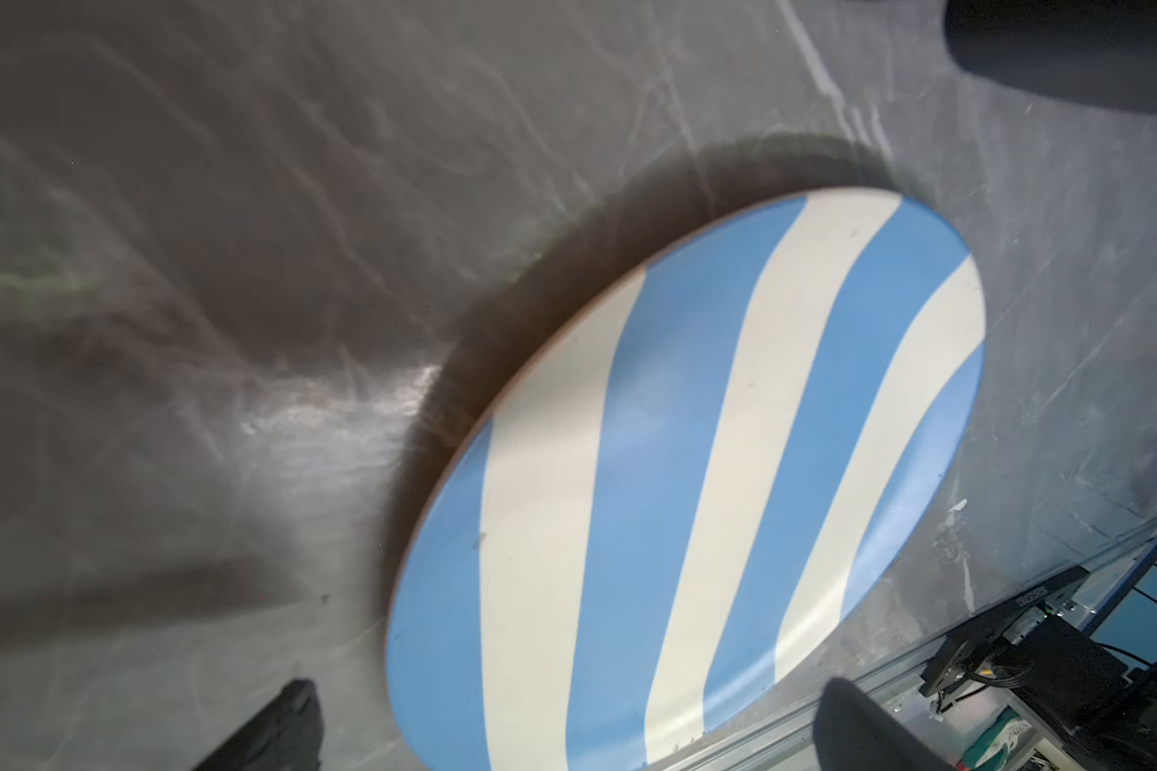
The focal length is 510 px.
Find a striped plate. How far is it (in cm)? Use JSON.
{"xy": [688, 486], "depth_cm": 13.9}
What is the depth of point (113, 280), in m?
0.069
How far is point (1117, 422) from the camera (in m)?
0.296
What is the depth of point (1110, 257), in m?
0.193
